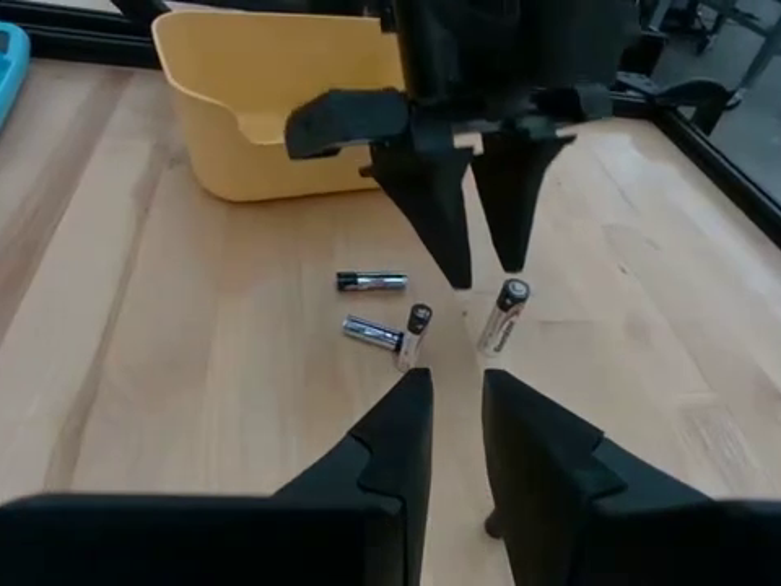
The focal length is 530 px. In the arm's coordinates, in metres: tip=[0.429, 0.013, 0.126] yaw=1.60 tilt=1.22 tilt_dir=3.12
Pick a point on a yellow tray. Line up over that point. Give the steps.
Yellow tray: pixel (249, 62)
Where the gripper would land: below the picture
Offset right in the picture ≈ -0.125 m
Offset up in the picture ≈ 0.340 m
Picture right, in the arm's axes = (cos(yaw), sin(yaw)) = (cos(1.60), sin(1.60)) = (-0.029, 1.000)
Picture up, in the arm's axes = (-sin(yaw), cos(yaw)) = (-1.000, -0.029)
Move = offset right × picture right + offset up × picture up = -0.125 × (-0.029, 1.000) + 0.340 × (-1.000, -0.029) = (-0.336, -0.135) m
Goal = tip + move = (0.429, 0.013) + (-0.336, -0.135) = (0.093, -0.122) m
Length of the move = √((-0.336)² + (-0.135)²) = 0.362 m
Lined up before moving (within 0.02 m)? 0.362 ≥ 0.02, so no
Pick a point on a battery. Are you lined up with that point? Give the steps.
Battery: pixel (513, 295)
Where the gripper would land: below the picture
Offset right in the picture ≈ 0.051 m
Offset up in the picture ≈ 0.125 m
Picture right, in the arm's axes = (cos(yaw), sin(yaw)) = (cos(1.60), sin(1.60)) = (-0.029, 1.000)
Picture up, in the arm's axes = (-sin(yaw), cos(yaw)) = (-1.000, -0.029)
Move = offset right × picture right + offset up × picture up = 0.051 × (-0.029, 1.000) + 0.125 × (-1.000, -0.029) = (-0.126, 0.047) m
Goal = tip + move = (0.429, 0.013) + (-0.126, 0.047) = (0.303, 0.060) m
Length of the move = √((-0.126)² + 0.047²) = 0.134 m
Lined up (within 0.02 m)? 0.134 ≥ 0.02, so no
